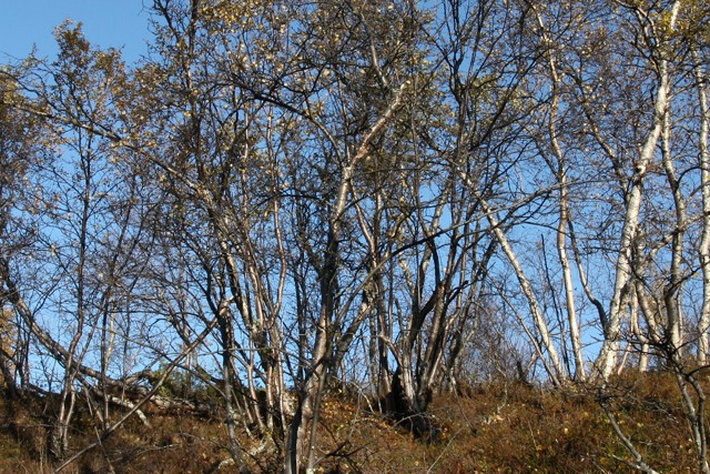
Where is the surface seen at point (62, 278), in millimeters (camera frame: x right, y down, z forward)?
(-5206, 721, 15155)

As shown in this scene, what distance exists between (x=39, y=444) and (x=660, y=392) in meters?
11.1

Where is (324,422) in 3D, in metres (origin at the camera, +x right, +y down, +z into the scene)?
(-0.45, 2.61, 12.34)

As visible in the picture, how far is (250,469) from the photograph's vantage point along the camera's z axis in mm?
10221

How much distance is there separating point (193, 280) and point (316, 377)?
2.72m

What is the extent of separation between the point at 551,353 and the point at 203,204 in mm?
5500

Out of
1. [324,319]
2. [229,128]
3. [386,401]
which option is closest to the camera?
[324,319]

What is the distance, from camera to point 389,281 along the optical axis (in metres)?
13.5

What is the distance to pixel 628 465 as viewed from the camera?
8559mm

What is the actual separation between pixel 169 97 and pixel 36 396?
10796mm

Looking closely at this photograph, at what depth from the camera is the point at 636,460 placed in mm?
7912

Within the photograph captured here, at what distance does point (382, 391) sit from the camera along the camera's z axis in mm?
13236

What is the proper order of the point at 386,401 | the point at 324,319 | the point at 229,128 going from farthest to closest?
the point at 386,401, the point at 229,128, the point at 324,319

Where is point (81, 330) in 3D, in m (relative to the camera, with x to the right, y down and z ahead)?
(-4.74, 1.60, 14.82)

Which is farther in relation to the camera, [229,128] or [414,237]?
[414,237]

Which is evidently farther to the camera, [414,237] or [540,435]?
[414,237]

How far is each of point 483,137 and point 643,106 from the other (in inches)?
112

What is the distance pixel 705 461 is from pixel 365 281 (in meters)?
3.32

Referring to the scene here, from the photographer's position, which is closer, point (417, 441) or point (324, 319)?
point (324, 319)

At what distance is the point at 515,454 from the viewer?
31.3 ft

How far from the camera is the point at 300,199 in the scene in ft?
34.8

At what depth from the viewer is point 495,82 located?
12.4m

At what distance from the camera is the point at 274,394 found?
10373 mm
